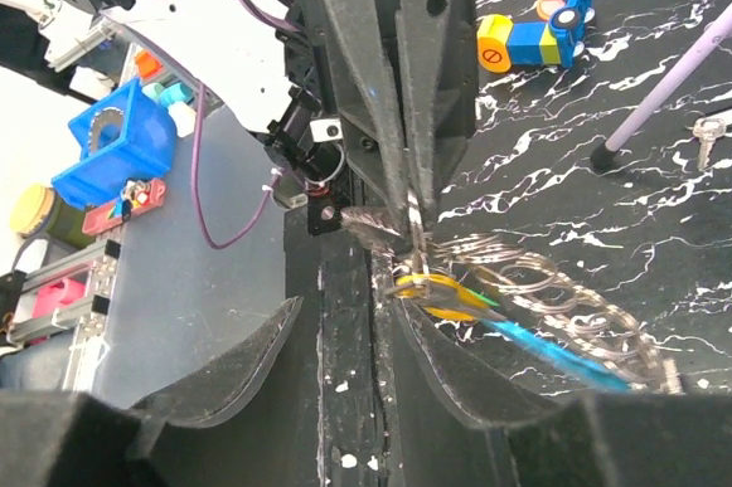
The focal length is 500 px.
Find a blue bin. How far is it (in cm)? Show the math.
Position in the image: (139, 152)
Endpoints: (54, 188), (168, 114)
Apparent span = sqrt((168 - 54)^2 + (188 - 114)^2) = 136 px
Real span: about 25.6 cm
Depth = focal length * real span / apparent span = 500 * 25.6 / 136 = 94.1 cm
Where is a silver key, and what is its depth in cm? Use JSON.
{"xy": [709, 130], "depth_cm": 45.1}
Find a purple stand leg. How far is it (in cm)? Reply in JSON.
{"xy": [696, 58], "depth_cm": 36.7}
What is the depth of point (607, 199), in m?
0.478
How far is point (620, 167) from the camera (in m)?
0.484
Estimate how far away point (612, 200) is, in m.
0.475
